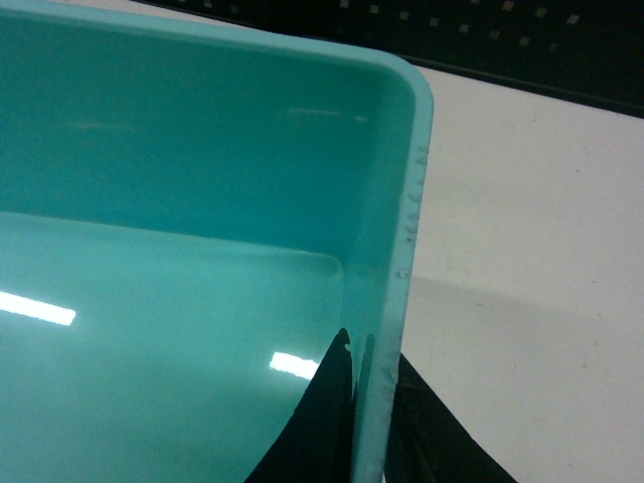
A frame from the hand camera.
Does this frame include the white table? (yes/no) Yes.
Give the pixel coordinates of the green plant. This photo doesn't show any green plant.
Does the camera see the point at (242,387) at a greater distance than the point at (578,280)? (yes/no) No.
